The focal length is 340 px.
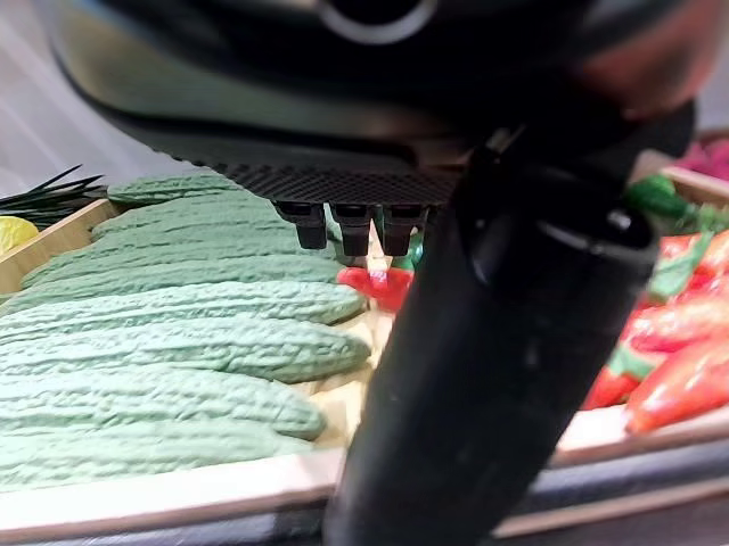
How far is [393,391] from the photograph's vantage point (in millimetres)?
65

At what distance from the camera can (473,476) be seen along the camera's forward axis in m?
0.063

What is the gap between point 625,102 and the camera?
0.045 m

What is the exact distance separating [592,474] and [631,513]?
3.8 cm

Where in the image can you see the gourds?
(171, 341)

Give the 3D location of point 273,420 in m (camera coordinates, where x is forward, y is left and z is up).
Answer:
(0.158, 0.050, -0.062)

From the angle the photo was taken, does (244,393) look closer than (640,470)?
No

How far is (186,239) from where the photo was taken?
34.4 cm

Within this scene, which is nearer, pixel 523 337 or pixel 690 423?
pixel 523 337

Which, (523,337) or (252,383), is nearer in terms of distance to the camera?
(523,337)

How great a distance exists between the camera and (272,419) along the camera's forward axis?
158 millimetres

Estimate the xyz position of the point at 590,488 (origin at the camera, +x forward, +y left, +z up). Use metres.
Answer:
(0.133, -0.080, -0.078)

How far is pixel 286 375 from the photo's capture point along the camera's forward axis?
199 millimetres

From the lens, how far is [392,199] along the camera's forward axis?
0.084 metres

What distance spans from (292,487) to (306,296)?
14.8 cm

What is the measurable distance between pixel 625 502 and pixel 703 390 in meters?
0.055

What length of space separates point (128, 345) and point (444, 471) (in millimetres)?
206

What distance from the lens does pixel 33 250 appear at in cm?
36.9
